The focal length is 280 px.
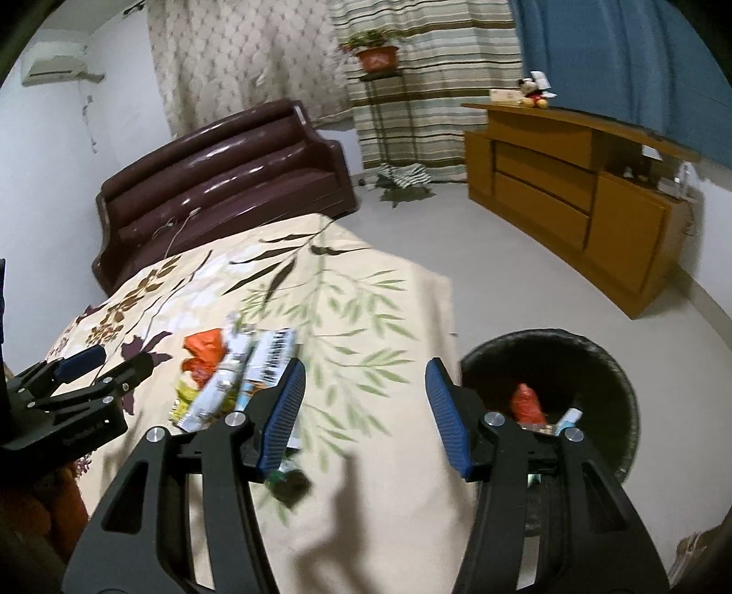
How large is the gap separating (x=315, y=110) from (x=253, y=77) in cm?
63.1

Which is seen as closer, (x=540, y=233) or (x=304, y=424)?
(x=304, y=424)

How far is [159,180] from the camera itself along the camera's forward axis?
159.6cm

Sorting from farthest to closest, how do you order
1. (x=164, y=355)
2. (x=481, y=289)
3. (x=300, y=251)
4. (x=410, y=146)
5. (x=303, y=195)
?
(x=410, y=146)
(x=303, y=195)
(x=481, y=289)
(x=300, y=251)
(x=164, y=355)

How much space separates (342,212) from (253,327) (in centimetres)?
178.0

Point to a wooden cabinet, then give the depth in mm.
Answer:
(571, 192), 890 mm

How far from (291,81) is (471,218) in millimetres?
1836

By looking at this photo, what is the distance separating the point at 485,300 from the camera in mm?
1045

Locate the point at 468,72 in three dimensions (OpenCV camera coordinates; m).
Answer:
(0.714, -1.553, 1.414)

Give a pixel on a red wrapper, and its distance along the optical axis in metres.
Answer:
(527,402), 0.321 metres

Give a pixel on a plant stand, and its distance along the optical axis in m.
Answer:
[380,76], 1.447 m

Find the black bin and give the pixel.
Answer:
[609, 361]

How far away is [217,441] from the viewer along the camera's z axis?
6.3 centimetres

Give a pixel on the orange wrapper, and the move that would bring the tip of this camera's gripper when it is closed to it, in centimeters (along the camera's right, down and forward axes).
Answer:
(206,351), offset (-12.8, 0.8, 6.7)

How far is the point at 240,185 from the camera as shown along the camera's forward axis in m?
1.839

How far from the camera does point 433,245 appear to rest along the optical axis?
4.670 feet

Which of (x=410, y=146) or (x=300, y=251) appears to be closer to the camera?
(x=300, y=251)

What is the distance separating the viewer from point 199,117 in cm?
174.0

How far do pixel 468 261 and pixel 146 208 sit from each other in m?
2.250

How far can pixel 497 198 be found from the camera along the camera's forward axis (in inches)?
57.04

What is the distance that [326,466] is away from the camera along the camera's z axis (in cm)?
14.4

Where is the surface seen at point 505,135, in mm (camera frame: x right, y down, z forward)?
(694, -794, 1111)

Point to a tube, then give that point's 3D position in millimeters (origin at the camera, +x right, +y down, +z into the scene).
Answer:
[569,418], at (276, 166, 280)
